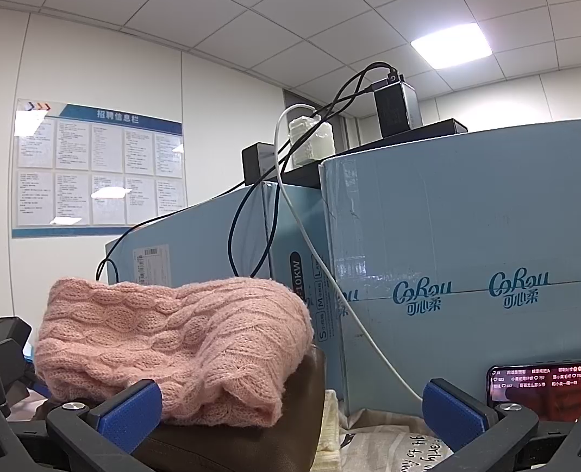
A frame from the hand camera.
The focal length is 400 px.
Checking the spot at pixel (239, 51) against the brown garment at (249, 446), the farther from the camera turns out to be the spot at pixel (239, 51).
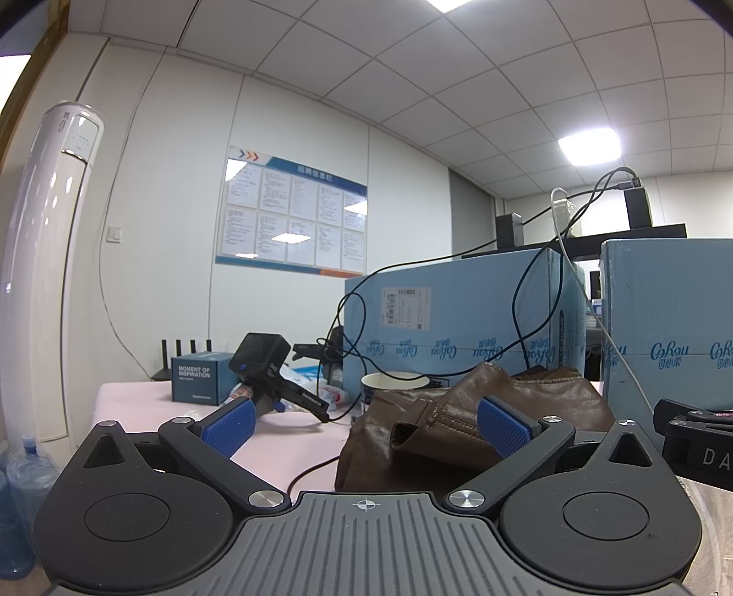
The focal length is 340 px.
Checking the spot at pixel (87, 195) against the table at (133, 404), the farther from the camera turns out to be the spot at pixel (87, 195).
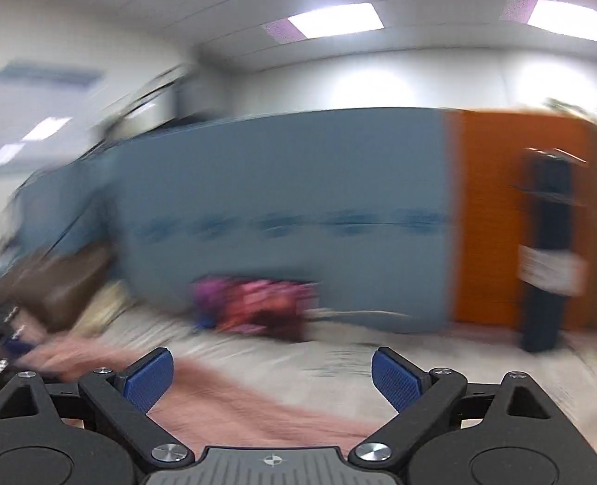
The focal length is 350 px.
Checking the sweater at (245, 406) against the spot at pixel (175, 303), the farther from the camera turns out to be the spot at pixel (175, 303).
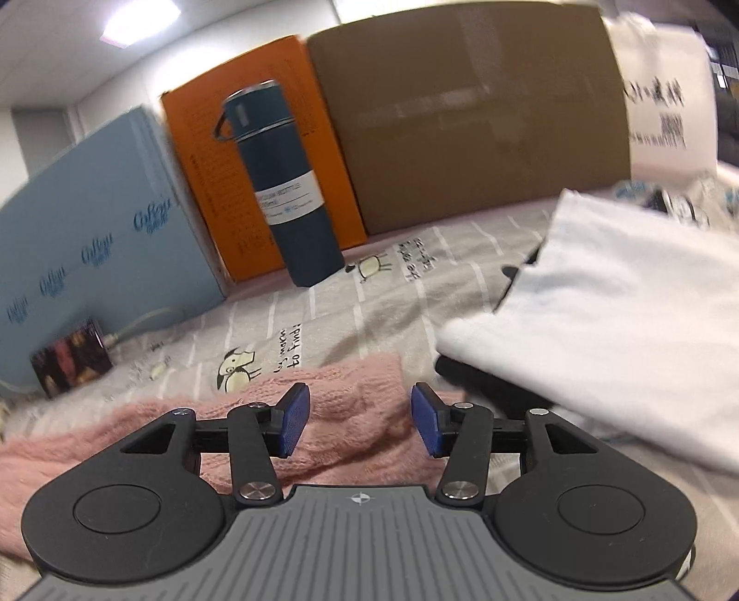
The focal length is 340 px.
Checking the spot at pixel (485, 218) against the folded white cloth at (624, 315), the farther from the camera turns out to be the spot at pixel (485, 218).
